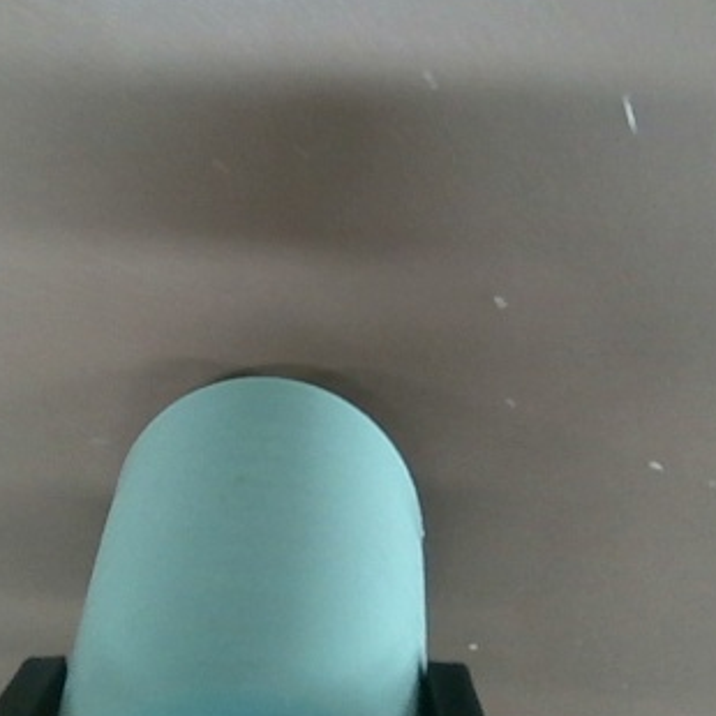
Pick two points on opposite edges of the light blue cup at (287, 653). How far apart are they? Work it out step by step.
Physical span ≈ 5.6 cm
Endpoints: (72, 653), (423, 653)
Span in the image = 423 - 72 = 351 px
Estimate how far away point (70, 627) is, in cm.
22.4
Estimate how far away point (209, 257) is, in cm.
18.7
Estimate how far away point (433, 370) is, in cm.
19.6
